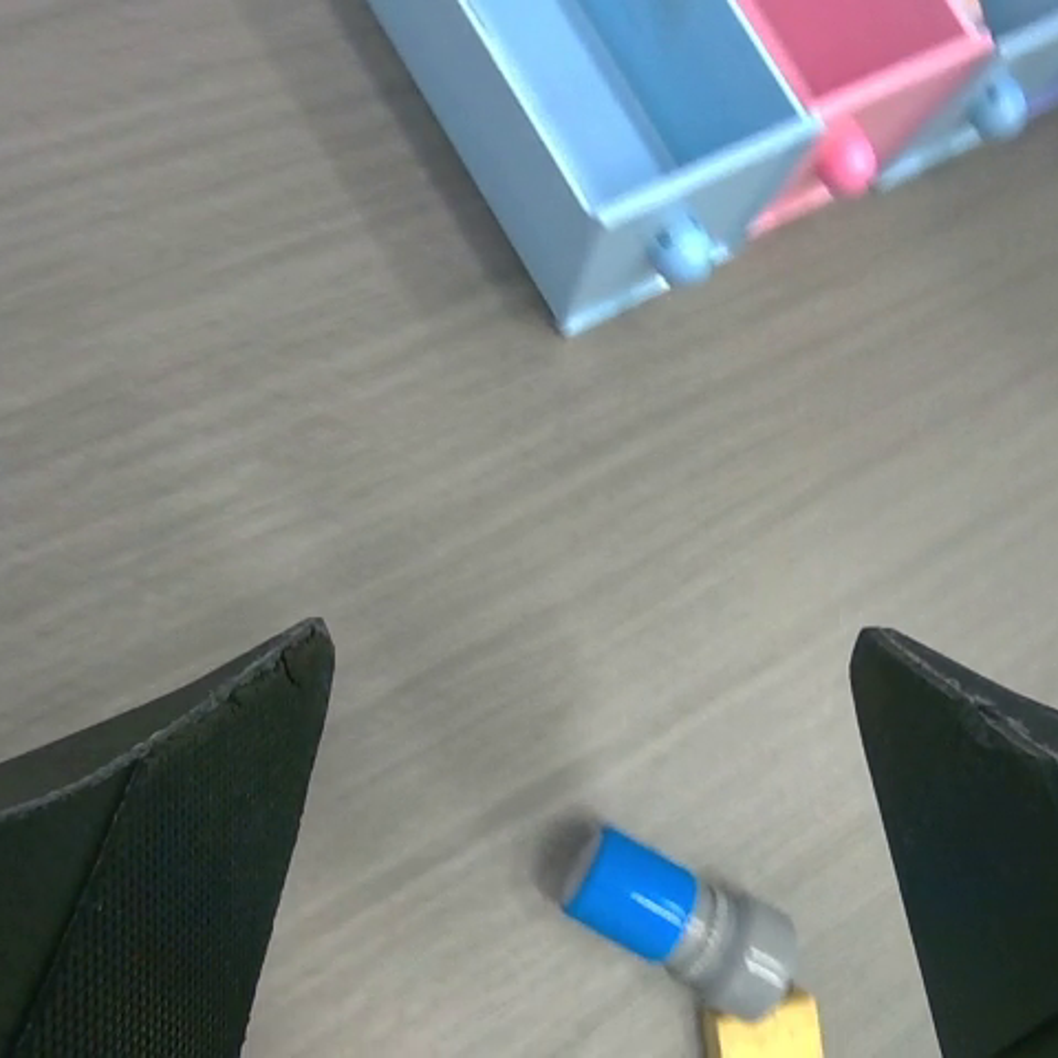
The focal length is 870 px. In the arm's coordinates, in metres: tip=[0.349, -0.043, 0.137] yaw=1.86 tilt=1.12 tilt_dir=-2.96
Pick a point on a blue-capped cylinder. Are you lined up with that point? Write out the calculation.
Blue-capped cylinder: at (721, 942)
Going straight down, the gripper lands at: (512, 683)
Gap right in the image ≈ 0.057 m
Gap up in the image ≈ -0.072 m
Image right, in the arm's axes = (cos(yaw), sin(yaw)) = (cos(1.86), sin(1.86)) = (-0.285, 0.958)
Image up, in the arm's axes = (-sin(yaw), cos(yaw)) = (-0.958, -0.285)
Move = gap right · image right + gap up · image up = 0.057 · (-0.285, 0.958) + (-0.072) · (-0.958, -0.285) = (0.053, 0.075) m
Target = tip + move = (0.349, -0.043) + (0.053, 0.075) = (0.402, 0.032) m
Length of the move = √(0.053² + 0.075²) = 0.092 m
Lined up (within 0.02 m)? 0.092 ≥ 0.02, so no
